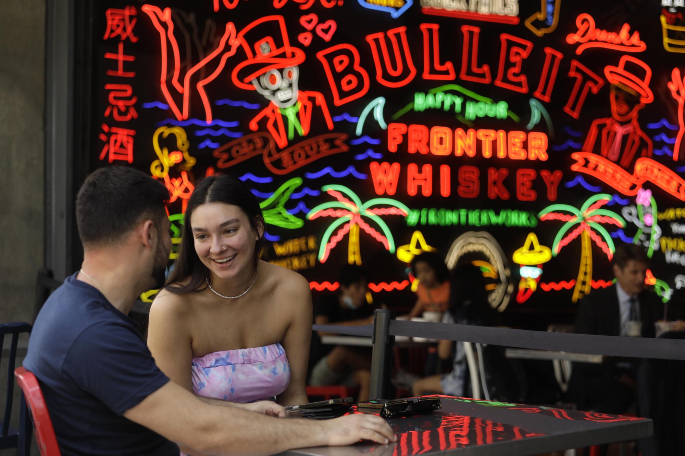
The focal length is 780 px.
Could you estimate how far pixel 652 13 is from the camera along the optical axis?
283 inches

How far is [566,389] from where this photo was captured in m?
5.12

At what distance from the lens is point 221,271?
7.73ft

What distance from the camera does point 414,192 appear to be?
21.1 feet

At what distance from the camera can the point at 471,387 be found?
181 inches

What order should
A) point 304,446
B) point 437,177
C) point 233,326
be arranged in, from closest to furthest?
point 304,446 < point 233,326 < point 437,177

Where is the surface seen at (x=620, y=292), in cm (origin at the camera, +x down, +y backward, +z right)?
(40, -485, 173)

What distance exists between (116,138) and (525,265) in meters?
3.81

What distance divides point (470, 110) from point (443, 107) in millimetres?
268

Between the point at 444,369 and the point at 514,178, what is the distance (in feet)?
7.89

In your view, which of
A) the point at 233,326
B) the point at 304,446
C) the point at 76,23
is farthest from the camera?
the point at 76,23

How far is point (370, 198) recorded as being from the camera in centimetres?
621

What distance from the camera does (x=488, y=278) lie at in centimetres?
682

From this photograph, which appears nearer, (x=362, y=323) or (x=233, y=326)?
(x=233, y=326)

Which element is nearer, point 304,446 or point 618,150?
point 304,446

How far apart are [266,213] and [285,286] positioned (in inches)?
122

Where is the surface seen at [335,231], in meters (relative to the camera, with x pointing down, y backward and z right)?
(0.03, -6.03, -0.05)

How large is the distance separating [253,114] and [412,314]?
185 centimetres

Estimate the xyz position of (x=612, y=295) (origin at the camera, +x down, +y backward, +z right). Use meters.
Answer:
(0.42, -4.84, 1.68)

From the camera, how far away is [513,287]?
6848 millimetres

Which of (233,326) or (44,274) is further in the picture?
(44,274)

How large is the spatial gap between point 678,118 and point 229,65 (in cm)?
431

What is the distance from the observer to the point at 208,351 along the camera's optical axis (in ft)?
7.71
